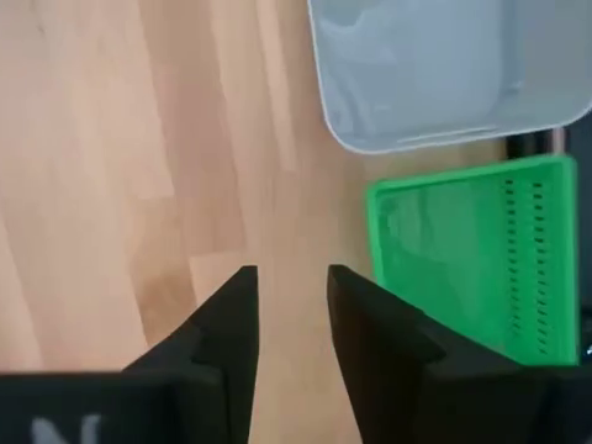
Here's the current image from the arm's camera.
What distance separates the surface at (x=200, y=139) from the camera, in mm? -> 279 millimetres.
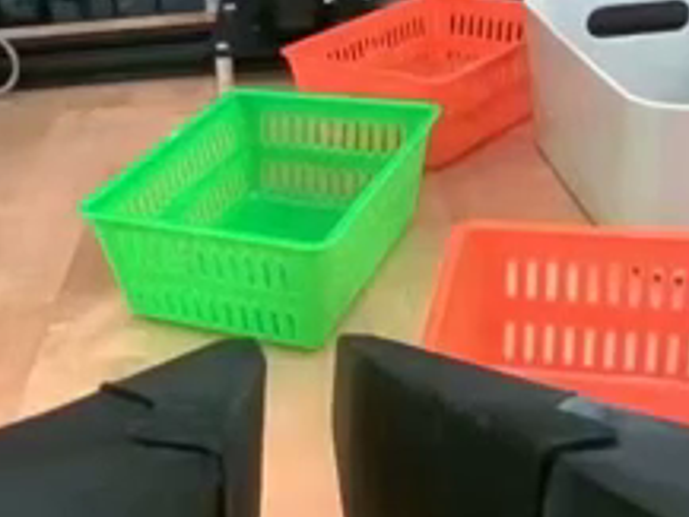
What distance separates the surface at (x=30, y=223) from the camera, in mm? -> 584 millimetres.
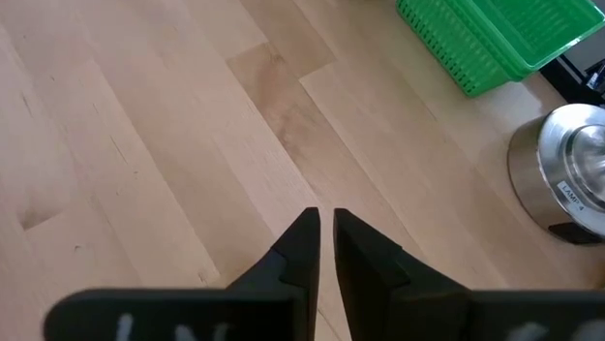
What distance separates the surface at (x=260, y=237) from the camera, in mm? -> 234 millimetres.
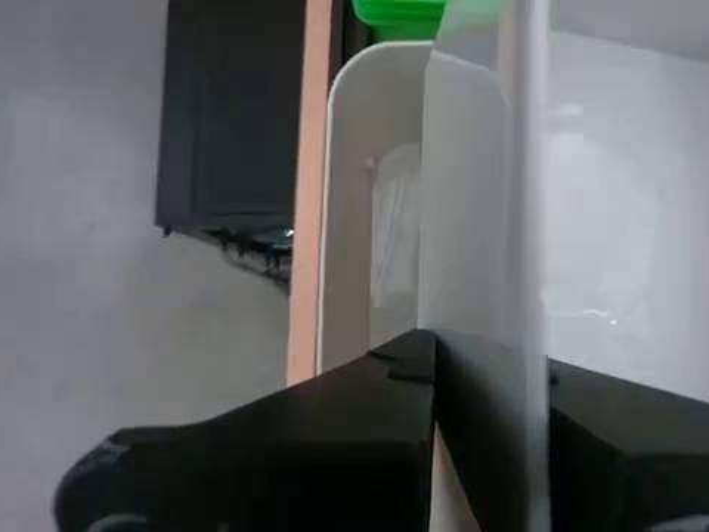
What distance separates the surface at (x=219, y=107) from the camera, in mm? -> 848 millimetres.
